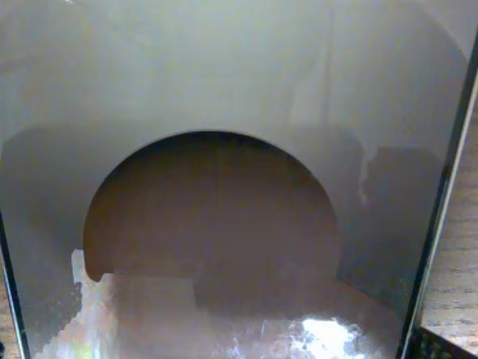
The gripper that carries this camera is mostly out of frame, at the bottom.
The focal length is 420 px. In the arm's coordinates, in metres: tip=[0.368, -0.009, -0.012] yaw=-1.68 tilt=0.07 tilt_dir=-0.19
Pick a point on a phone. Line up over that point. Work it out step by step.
Phone: pixel (221, 107)
Spot straight below the gripper: (190, 350)
Error right in the image ≈ 0.004 m
Error up in the image ≈ 0.055 m
Image right, in the arm's axes = (cos(yaw), sin(yaw)) = (cos(-1.68), sin(-1.68)) = (-0.109, -0.994)
Image up, in the arm's axes = (-sin(yaw), cos(yaw)) = (0.994, -0.109)
Move = error right × image right + error up × image up = 0.004 × (-0.109, -0.994) + 0.055 × (0.994, -0.109) = (0.054, -0.010) m
Goal = tip + move = (0.368, -0.009) + (0.054, -0.010) = (0.422, -0.019) m
Distance to move = √(0.054² + (-0.010)²) = 0.055 m
Lined up before moving (within 0.02 m)? 0.055 ≥ 0.02, so no
